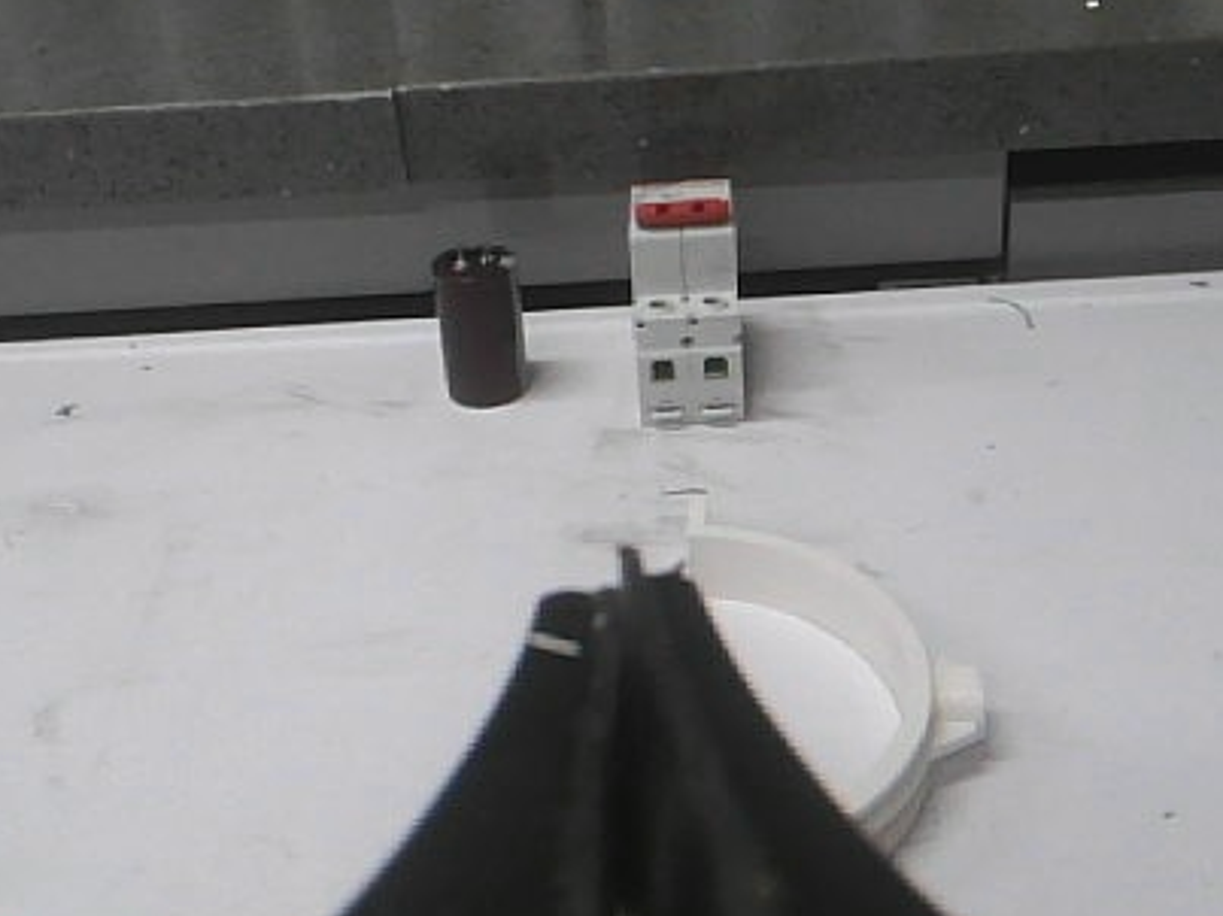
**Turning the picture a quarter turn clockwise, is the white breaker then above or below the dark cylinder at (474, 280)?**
Below.

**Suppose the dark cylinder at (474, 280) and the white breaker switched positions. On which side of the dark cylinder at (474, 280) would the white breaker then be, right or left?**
Left.

